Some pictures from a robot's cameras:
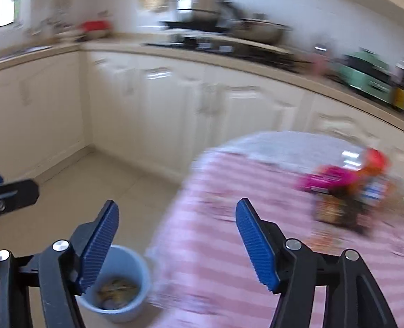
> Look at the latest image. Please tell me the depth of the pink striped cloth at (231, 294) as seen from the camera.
16.9 centimeters
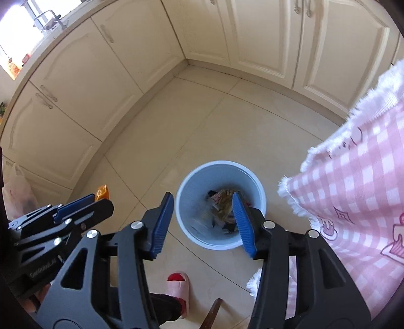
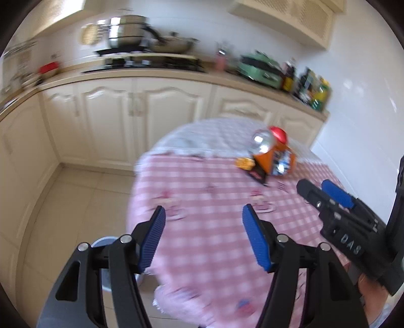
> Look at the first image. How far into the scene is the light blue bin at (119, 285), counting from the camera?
67.9 centimeters
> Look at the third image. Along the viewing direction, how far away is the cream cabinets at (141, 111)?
74.7 centimeters
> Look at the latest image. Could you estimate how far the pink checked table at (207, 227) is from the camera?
20.0 centimeters
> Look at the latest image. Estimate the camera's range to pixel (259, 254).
7.7 centimeters
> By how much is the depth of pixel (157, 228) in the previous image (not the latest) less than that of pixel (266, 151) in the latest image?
20.7 centimeters
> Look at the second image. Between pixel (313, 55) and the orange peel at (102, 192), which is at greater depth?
pixel (313, 55)
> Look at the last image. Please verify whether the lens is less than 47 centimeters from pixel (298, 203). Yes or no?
yes
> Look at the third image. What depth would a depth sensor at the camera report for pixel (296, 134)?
88.0 centimeters
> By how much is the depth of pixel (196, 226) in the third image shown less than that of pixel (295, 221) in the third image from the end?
5.5 centimeters
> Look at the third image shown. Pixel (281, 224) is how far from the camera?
22.1 centimeters
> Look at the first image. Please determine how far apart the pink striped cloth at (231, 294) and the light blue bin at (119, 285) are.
69.6 centimeters
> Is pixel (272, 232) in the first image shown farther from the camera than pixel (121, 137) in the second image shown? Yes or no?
no
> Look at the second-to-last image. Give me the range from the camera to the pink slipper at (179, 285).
48.1 centimeters
